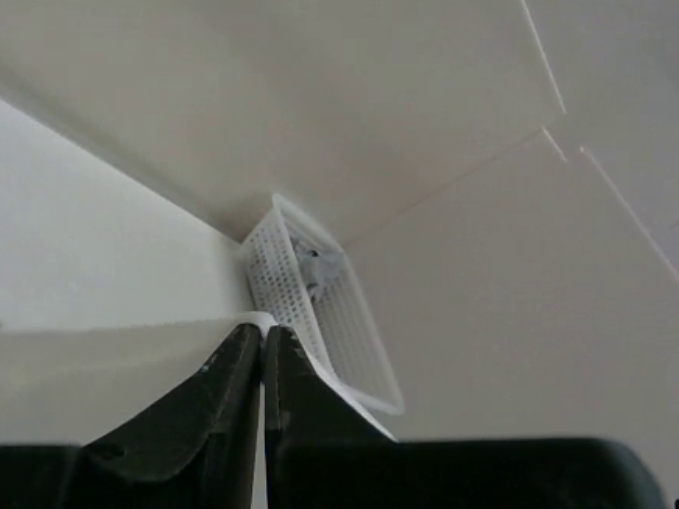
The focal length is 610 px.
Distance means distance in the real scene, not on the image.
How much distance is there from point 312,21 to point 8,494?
76.2cm

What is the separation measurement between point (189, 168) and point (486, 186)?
49.9 centimetres

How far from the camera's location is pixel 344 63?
31.56 inches

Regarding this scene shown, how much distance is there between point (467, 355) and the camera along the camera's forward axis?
96.6 cm

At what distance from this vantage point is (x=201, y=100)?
0.779 metres

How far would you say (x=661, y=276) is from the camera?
87.4 cm

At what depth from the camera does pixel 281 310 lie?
2.896 feet

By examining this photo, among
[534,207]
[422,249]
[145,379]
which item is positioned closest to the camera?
[145,379]

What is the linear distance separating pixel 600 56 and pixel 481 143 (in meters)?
0.213

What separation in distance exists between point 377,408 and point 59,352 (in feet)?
1.668

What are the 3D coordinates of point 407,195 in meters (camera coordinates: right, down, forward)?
(0.116, -0.103, 1.083)

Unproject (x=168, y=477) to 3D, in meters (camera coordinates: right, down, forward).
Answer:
(-0.014, 0.018, 0.048)

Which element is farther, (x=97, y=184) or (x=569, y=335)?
(x=569, y=335)

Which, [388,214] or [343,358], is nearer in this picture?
[343,358]

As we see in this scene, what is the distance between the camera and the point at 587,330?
2.932 ft

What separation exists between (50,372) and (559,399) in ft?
2.228

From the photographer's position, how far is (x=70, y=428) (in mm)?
503

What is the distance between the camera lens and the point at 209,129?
0.823 m

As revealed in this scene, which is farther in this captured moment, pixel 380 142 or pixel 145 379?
pixel 380 142

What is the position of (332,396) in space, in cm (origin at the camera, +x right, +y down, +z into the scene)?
(-0.1, 2.2, 9.6)

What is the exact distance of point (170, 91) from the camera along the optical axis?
75.2cm

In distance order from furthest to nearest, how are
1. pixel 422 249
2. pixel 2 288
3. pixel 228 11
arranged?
pixel 422 249, pixel 228 11, pixel 2 288

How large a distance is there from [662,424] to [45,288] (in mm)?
761
